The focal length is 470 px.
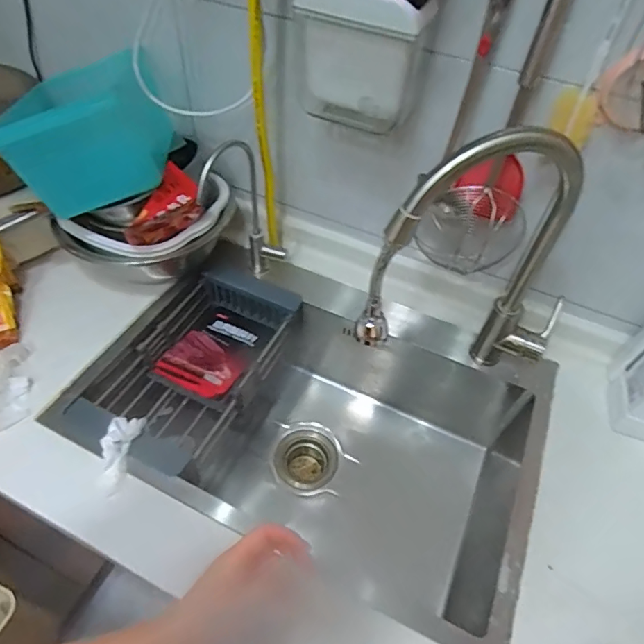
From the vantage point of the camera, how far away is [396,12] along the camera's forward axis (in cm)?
49.9

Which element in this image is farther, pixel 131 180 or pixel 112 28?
pixel 112 28

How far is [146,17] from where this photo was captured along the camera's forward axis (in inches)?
24.57

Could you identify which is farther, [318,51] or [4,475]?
[4,475]

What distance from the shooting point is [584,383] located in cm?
73.4

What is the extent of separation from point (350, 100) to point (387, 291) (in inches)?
12.91

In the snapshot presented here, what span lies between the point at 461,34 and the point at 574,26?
12.5 cm

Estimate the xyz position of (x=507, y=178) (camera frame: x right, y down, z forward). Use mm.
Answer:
(247, -190, 621)

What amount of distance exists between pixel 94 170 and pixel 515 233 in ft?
2.096

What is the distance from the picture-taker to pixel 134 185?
803 millimetres

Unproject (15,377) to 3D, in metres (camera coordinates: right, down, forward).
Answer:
(-0.441, 0.079, 0.673)

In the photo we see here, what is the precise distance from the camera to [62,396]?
26.35 inches

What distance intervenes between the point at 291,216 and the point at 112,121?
13.20 inches

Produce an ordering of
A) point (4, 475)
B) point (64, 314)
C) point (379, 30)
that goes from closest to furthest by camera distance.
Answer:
point (379, 30)
point (4, 475)
point (64, 314)

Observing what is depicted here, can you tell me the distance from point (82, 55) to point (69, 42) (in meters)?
0.037

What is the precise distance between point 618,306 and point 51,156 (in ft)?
2.786

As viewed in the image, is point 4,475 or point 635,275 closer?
point 4,475

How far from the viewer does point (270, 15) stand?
62.4cm

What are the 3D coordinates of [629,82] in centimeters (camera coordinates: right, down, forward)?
(31.7, -24.7, 48.3)

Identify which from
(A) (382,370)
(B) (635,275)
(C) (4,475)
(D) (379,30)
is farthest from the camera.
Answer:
(A) (382,370)

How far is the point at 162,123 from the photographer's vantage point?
0.677m

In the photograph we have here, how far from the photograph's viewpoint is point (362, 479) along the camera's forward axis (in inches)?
34.68

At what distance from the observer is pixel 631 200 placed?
0.587 metres
